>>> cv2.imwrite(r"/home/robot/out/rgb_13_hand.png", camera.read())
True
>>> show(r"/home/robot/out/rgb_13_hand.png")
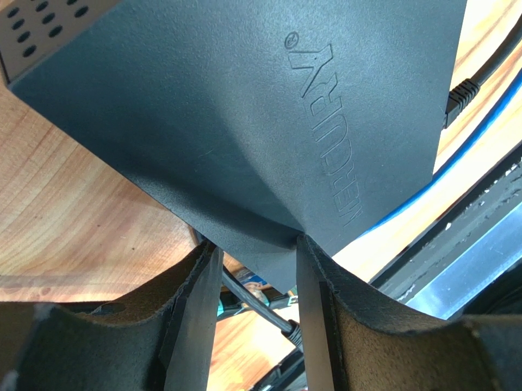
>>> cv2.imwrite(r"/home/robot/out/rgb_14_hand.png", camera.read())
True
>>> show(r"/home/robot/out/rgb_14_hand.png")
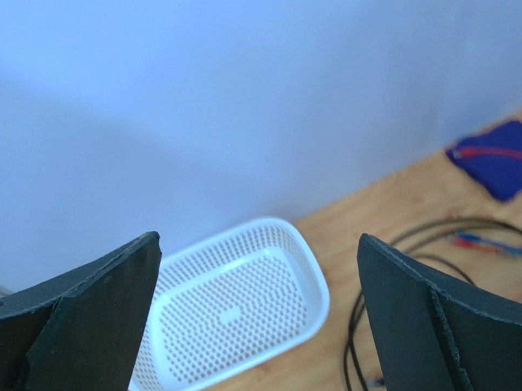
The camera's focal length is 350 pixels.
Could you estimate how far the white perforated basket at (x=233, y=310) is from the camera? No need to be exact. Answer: ~62 cm
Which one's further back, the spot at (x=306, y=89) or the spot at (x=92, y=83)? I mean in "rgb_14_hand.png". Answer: The spot at (x=306, y=89)
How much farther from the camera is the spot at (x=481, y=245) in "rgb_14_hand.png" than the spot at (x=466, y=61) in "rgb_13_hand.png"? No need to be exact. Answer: 46 cm
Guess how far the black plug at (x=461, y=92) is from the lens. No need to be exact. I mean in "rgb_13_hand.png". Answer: ~17 cm
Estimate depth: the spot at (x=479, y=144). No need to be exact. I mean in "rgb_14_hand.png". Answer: ~75 cm
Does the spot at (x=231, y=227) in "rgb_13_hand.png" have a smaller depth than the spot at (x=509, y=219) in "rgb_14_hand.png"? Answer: Yes
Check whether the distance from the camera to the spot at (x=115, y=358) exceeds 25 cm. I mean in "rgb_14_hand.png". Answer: No
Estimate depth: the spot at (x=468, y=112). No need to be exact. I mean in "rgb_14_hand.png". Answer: ~72 cm
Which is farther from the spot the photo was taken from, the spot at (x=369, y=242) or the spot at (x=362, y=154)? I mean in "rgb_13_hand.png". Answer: The spot at (x=369, y=242)
